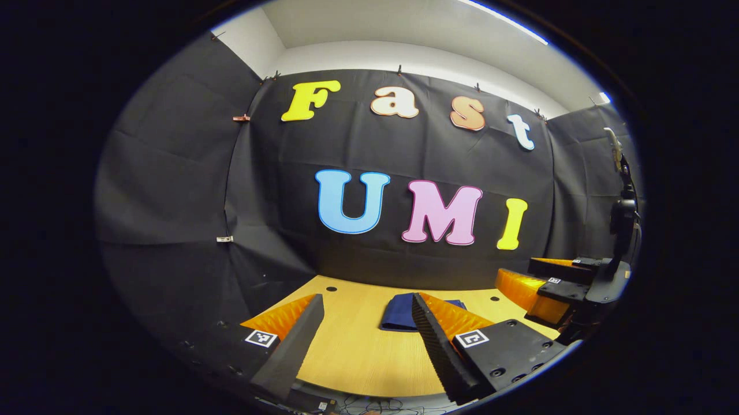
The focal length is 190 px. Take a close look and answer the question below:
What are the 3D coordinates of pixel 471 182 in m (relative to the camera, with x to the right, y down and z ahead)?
(0.479, -0.151, 0.757)

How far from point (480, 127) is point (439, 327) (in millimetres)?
1015

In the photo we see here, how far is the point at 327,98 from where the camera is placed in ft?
2.569

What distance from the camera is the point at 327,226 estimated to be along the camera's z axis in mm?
877

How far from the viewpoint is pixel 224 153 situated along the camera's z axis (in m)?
0.670

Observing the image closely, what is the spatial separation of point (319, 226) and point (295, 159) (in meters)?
0.396

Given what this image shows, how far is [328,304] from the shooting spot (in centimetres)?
73.4

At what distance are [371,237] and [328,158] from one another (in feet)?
1.544

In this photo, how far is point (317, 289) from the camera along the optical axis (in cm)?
87.1

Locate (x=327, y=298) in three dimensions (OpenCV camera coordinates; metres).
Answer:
(-0.204, 0.485, 0.787)

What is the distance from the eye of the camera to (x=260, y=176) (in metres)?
0.849

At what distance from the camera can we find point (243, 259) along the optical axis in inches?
30.62

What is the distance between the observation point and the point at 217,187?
0.668 m

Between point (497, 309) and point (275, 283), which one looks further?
point (275, 283)

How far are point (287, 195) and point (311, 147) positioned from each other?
29.5 centimetres

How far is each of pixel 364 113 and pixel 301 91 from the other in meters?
0.418

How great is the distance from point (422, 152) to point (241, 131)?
97.2 cm

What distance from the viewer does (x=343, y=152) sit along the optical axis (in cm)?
81.1

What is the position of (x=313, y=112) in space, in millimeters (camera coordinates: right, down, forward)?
(-285, -579, 794)
